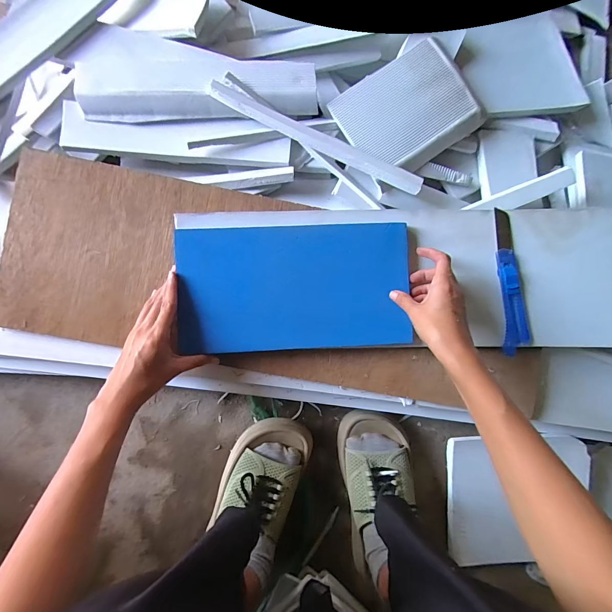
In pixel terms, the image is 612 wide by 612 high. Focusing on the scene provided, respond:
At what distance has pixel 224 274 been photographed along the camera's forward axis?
408 millimetres

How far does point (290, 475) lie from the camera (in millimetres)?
456

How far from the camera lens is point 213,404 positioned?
1.647 feet

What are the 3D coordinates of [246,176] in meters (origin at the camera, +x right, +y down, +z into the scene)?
(-0.078, -0.170, 0.444)

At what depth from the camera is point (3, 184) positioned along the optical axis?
0.435 metres

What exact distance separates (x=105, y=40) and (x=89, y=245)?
25.4 cm

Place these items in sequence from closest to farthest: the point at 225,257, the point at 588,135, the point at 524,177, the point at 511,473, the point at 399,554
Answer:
the point at 511,473 → the point at 399,554 → the point at 225,257 → the point at 524,177 → the point at 588,135

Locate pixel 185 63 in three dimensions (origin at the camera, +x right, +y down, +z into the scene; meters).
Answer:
(-0.148, -0.298, 0.414)

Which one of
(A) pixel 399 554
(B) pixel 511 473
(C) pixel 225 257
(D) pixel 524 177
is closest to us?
(B) pixel 511 473

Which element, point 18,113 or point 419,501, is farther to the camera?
point 419,501

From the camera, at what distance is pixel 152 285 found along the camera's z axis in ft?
1.403

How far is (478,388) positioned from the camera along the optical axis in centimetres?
30.9

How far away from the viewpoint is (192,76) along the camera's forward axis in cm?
41.4

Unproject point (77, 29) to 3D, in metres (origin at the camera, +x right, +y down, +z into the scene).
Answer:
(-0.281, -0.339, 0.414)

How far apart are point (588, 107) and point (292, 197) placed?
47.6cm

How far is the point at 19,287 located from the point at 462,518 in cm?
67.1

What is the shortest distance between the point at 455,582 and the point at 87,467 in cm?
31.9

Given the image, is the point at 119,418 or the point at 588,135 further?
the point at 588,135

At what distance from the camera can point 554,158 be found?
1.724 feet

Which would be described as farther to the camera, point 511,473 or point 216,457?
point 216,457

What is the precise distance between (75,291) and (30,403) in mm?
206

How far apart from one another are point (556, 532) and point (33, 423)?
2.059 ft

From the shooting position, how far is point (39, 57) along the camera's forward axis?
1.349 feet
